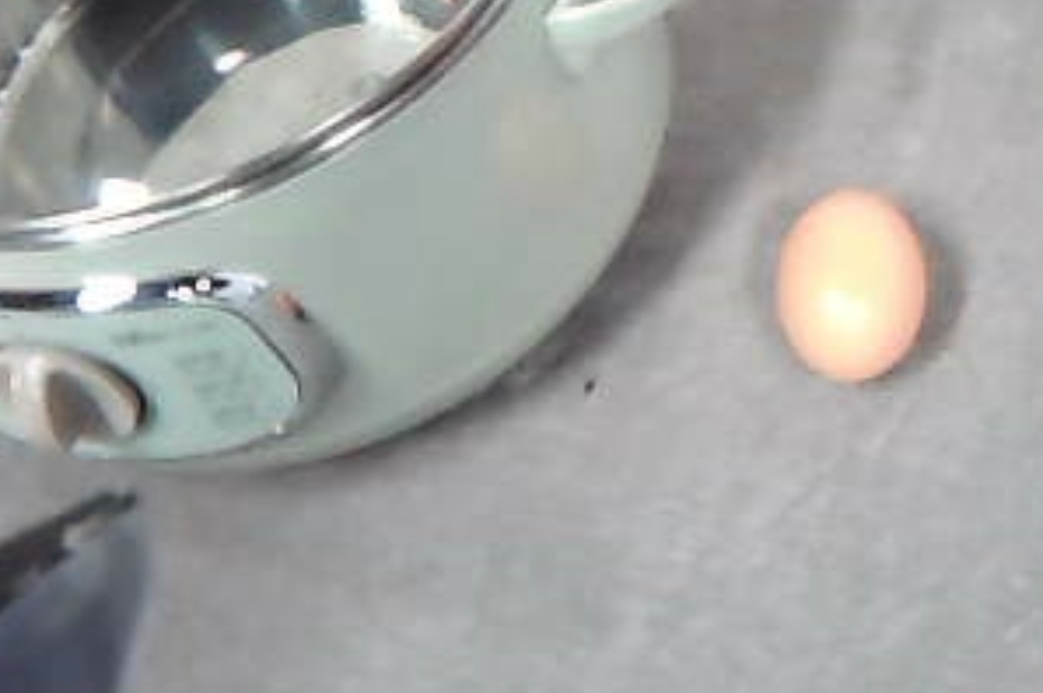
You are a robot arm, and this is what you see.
Q1. The egg: how wide? Give it in centimeters. Digits only.
A1. 4.4

Q2. What distance separates the egg from the camera? Give it in centimeters. Digits only.
A2. 43.5

Q3. dist the pot @ (208, 26) to the egg @ (855, 285)? Give it in centimeters. Digits only.
A3. 23.7

